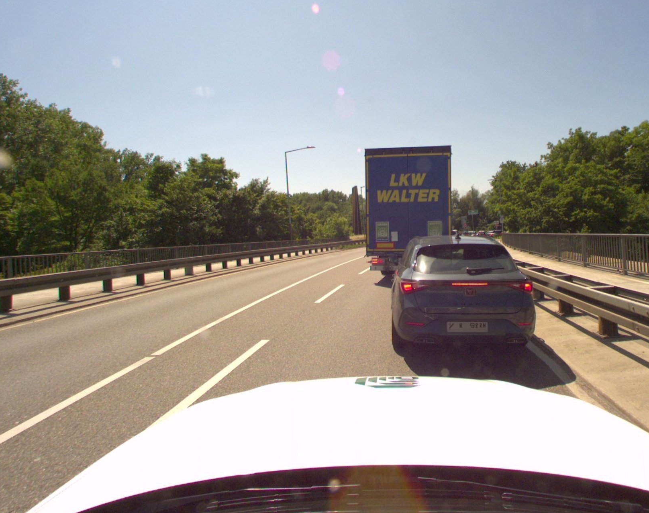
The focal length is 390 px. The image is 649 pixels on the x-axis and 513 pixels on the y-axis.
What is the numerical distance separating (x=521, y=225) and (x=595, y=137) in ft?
94.3

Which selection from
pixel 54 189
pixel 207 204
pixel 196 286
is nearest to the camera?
pixel 196 286

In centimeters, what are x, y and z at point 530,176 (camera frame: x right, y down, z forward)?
(2669, -1013, 4639)

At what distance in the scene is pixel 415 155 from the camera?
11.1 metres

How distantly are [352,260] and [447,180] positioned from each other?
11601 millimetres

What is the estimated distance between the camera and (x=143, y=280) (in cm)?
1277

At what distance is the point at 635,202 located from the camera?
1634 inches

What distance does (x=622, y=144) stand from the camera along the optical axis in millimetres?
52891

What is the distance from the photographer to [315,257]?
26114 millimetres

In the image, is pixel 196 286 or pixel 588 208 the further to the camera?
pixel 588 208

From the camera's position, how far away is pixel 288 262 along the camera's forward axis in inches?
872

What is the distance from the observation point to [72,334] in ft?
22.9

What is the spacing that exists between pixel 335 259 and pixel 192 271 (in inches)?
387

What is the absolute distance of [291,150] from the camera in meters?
33.0

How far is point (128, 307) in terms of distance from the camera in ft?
30.9

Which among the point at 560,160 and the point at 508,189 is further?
the point at 560,160

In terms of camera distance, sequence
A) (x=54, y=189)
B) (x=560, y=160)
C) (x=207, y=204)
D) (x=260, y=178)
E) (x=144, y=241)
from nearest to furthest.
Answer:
1. (x=144, y=241)
2. (x=207, y=204)
3. (x=260, y=178)
4. (x=54, y=189)
5. (x=560, y=160)

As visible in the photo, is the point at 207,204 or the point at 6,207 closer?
the point at 207,204

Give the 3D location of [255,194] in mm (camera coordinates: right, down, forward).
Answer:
(-5931, -5608, 36029)

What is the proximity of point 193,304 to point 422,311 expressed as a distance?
6.29m

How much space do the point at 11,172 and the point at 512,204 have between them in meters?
68.9

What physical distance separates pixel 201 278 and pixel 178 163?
2364 centimetres

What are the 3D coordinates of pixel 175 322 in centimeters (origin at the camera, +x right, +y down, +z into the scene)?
(-252, 111, 736)
